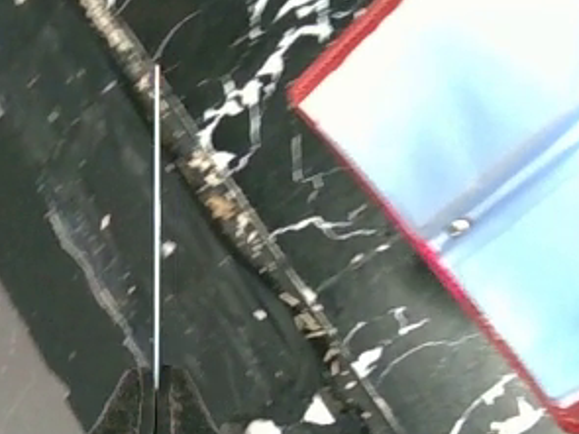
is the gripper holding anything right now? it doesn't look like it
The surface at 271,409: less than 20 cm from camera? No
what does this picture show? a close view from above of a dark, white-veined surface with a flat, red-edged blue and white item lying on the right side.
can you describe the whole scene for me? a dark surface with white, marble-like veins fills most of the view, crossed diagonally by a strip with tan and whitish flecks. on the right is part of a flat item with a red edge and a shiny, see-through blue and white inside. a thin pale vertical line rises from a dark shape at the bottom, and there's a bit of grey in the lower left corner.
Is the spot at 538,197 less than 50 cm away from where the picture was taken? Yes
